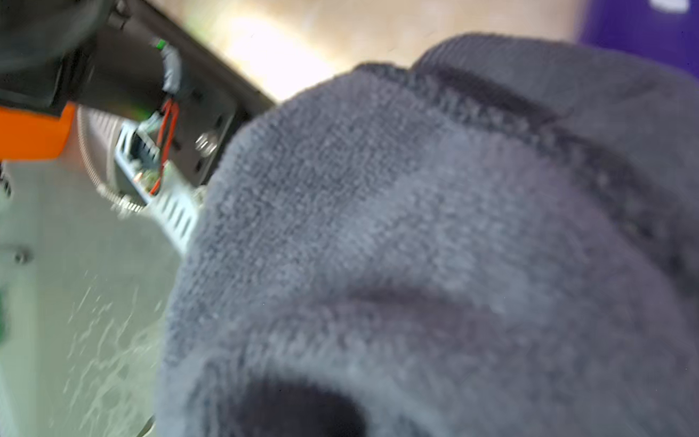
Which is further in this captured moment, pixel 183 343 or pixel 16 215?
pixel 16 215

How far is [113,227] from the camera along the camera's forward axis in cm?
35.9

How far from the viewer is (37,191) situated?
1.574 feet

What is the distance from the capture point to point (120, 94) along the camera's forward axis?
259 mm

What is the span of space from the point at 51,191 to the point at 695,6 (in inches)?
23.50

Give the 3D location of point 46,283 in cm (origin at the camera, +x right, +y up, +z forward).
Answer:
(-36.4, -7.4, 43.9)

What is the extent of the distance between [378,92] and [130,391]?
36.0cm

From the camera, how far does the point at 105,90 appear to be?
0.25m

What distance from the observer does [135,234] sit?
1.102 feet

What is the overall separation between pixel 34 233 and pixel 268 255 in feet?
1.87

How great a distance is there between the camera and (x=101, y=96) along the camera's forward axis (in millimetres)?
251

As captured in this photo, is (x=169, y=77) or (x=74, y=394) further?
(x=74, y=394)

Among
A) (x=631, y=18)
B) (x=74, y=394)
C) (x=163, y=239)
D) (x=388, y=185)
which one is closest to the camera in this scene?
(x=388, y=185)

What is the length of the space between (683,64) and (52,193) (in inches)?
23.14

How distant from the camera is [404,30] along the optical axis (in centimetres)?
20.3

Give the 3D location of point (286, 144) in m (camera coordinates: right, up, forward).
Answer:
(-0.011, 0.012, 0.063)

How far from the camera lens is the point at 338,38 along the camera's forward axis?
0.23 m
